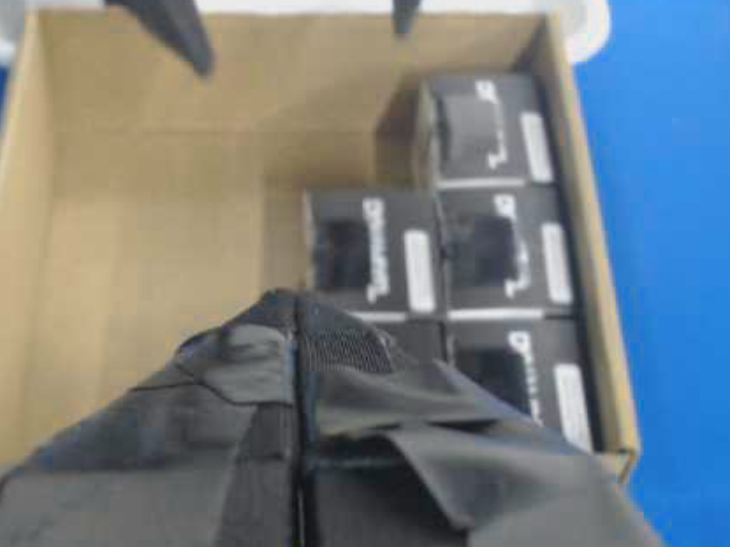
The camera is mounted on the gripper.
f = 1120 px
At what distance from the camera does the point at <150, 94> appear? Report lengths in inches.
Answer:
Roughly 17.7 inches.
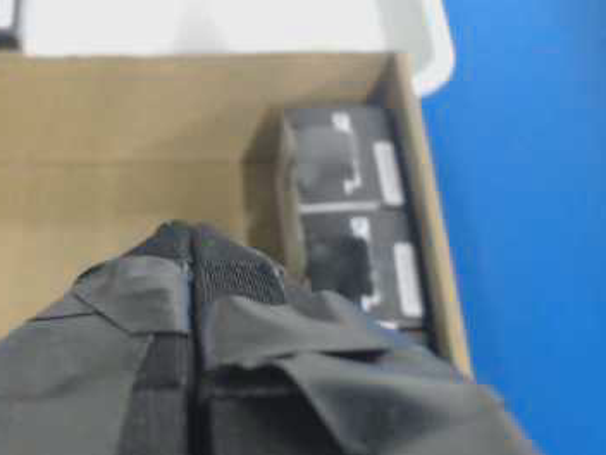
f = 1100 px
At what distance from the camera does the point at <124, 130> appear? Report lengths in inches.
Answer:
Roughly 18.9 inches.
